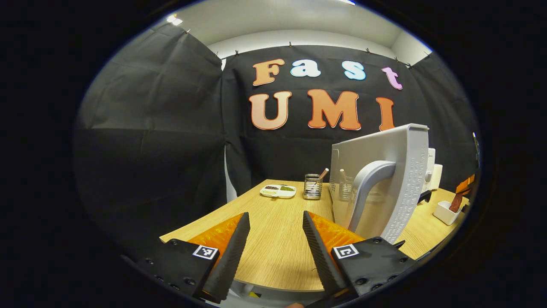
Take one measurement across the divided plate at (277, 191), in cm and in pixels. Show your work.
Actual size ≈ 17.1 cm
Edges: (260, 190), (296, 192)
Size in pixels = √((296 - 260)² + (192 - 190)²) = 36 px
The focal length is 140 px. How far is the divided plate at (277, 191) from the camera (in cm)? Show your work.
Distance from the camera = focal length · actual size / size in pixels = 140 · 17.1 / 36 = 66.5 cm
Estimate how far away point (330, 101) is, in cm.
80.8
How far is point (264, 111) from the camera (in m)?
0.944
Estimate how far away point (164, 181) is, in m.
0.520
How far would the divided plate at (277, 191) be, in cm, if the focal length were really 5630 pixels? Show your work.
Distance from the camera = focal length · actual size / size in pixels = 5630 · 17.1 / 36 = 2674.3 cm
